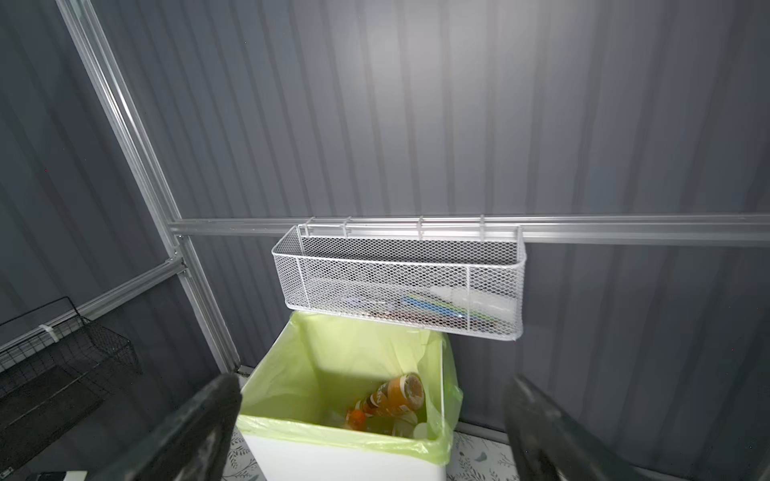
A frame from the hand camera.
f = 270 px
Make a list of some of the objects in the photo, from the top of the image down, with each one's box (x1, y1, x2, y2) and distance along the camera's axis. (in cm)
white wire basket: [272, 216, 526, 340]; 34.3 cm
green trash bag: [237, 311, 462, 465]; 56.6 cm
white trash bin: [237, 312, 462, 481]; 55.4 cm
orange can: [354, 374, 425, 417]; 49.0 cm

